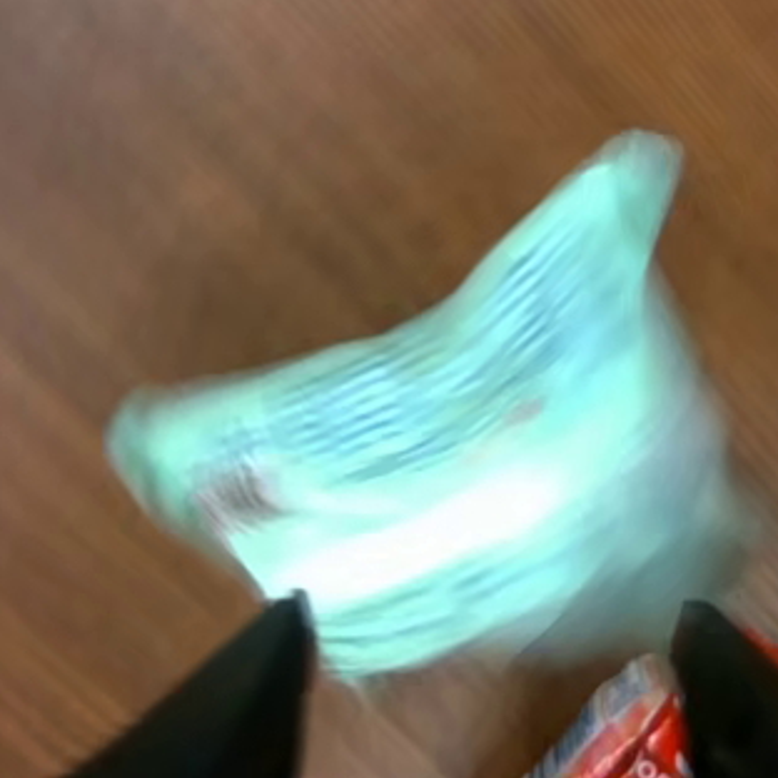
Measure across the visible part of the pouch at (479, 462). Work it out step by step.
Physical span: about 9.2 cm
Endpoints: (405, 322), (583, 657)
Span in the image = sqrt((583 - 405)^2 + (657 - 322)^2) = 379 px
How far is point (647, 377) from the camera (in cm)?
18.2
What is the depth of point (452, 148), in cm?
17.4
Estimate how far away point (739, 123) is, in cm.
17.5
